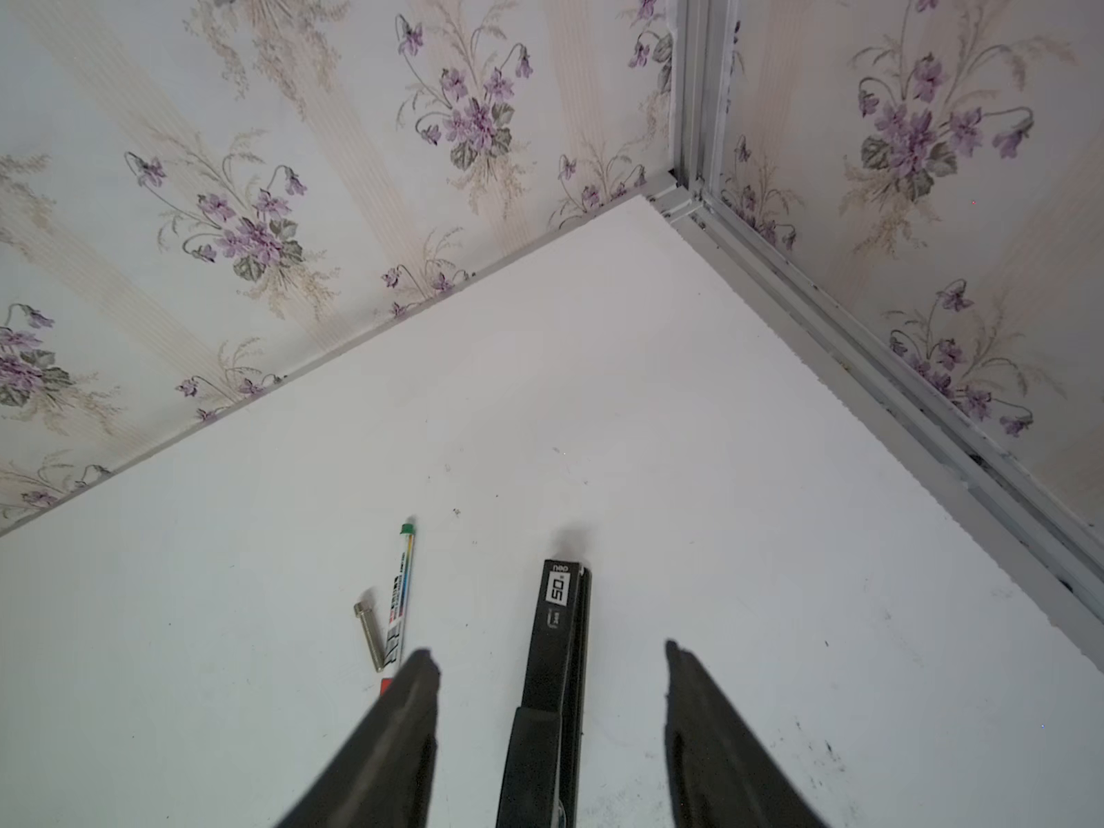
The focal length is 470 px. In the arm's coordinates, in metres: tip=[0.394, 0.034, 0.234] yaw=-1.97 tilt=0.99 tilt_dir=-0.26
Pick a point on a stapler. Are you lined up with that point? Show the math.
Stapler: pixel (553, 645)
Where the gripper would land if lowered straight down: (615, 687)
Offset right in the picture ≈ -0.032 m
Offset up in the picture ≈ 0.019 m
Picture right, in the arm's axes = (cos(yaw), sin(yaw)) = (cos(-1.97), sin(-1.97)) = (-0.389, -0.921)
Picture up, in the arm's axes = (-sin(yaw), cos(yaw)) = (0.921, -0.389)
Move = offset right × picture right + offset up × picture up = -0.032 × (-0.389, -0.921) + 0.019 × (0.921, -0.389) = (0.030, 0.022) m
Goal = tip + move = (0.394, 0.034) + (0.030, 0.022) = (0.424, 0.056) m
Distance to move = √(0.030² + 0.022²) = 0.037 m
Lined up (within 0.02 m)? 0.037 ≥ 0.02, so no
